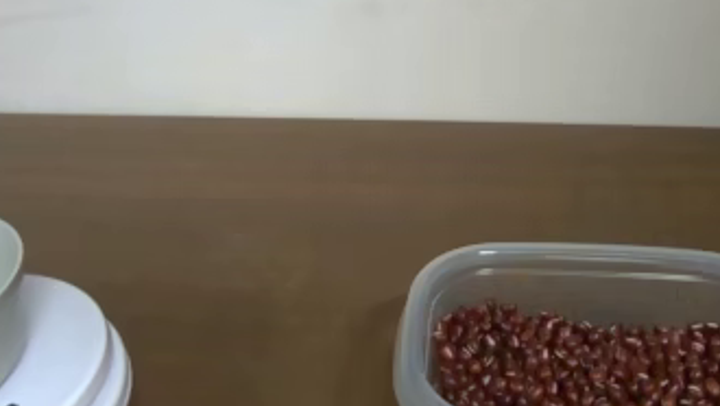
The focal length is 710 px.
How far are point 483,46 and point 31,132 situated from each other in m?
0.397

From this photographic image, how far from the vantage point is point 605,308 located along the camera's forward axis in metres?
0.309

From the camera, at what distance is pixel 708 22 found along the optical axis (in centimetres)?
55.2

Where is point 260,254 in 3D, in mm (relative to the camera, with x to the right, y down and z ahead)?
(-61, 33, 455)

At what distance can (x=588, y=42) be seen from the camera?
57.5 centimetres

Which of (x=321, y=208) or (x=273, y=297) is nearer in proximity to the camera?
(x=273, y=297)

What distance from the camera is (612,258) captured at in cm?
30.4

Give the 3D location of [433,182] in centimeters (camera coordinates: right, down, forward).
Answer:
(5.6, -1.5, 52.7)

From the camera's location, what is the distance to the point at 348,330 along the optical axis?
0.385 m

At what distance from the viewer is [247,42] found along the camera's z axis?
0.618 metres

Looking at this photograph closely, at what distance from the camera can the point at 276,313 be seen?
0.400m

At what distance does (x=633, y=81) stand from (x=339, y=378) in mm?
385

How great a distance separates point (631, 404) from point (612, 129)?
385 millimetres

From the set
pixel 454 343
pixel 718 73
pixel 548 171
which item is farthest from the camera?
pixel 718 73

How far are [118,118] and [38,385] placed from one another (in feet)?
1.283

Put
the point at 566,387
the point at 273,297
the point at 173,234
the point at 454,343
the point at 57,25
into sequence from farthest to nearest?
1. the point at 57,25
2. the point at 173,234
3. the point at 273,297
4. the point at 454,343
5. the point at 566,387

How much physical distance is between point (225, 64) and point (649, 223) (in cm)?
37.7

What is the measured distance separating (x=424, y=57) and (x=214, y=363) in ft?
1.104

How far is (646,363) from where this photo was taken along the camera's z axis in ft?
0.915

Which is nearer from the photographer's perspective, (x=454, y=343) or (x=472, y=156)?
(x=454, y=343)

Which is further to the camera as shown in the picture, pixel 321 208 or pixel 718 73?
pixel 718 73

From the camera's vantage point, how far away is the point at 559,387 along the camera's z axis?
27.0 centimetres

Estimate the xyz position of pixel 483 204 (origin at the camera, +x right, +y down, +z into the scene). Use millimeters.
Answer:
(88, 1, 495)
